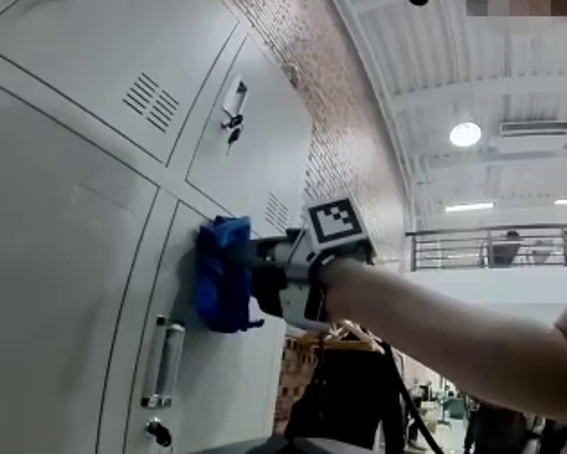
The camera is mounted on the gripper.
Point to any cloth.
(x=225, y=274)
Which is farther away in this picture, point (x=211, y=303) or point (x=488, y=296)?
point (x=488, y=296)
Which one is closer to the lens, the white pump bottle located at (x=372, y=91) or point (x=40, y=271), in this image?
Not visible.
